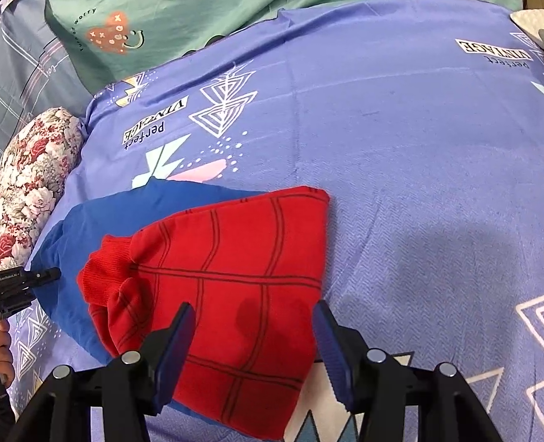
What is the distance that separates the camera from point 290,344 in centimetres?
12.6

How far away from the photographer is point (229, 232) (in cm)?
18.0

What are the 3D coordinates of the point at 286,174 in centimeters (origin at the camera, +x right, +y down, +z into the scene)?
(1.3, -4.2, 22.5)

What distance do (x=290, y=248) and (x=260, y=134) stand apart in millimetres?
163

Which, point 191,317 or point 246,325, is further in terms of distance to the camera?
point 246,325

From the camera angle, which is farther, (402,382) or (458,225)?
(458,225)

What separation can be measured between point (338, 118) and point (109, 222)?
27.8cm

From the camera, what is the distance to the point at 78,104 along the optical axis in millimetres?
555

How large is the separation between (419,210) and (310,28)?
0.375 metres

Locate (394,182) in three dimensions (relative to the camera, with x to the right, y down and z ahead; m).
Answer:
(0.093, -0.031, 0.180)

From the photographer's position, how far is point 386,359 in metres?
0.071

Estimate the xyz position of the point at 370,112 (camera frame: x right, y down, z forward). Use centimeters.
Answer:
(10.1, -11.1, 23.1)

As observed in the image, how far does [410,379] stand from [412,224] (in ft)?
0.377

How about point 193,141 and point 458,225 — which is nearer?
point 458,225

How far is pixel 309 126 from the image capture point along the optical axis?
0.251 m

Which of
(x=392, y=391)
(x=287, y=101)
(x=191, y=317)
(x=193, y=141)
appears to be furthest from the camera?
(x=193, y=141)

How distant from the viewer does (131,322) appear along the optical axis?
16.4 cm

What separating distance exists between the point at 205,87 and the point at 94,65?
0.506 meters

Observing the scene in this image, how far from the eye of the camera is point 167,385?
0.068 m

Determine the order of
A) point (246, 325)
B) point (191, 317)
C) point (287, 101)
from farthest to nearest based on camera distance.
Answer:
1. point (287, 101)
2. point (246, 325)
3. point (191, 317)

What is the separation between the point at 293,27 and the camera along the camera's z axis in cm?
34.9

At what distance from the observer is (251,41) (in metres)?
0.387

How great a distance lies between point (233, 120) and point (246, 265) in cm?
22.0
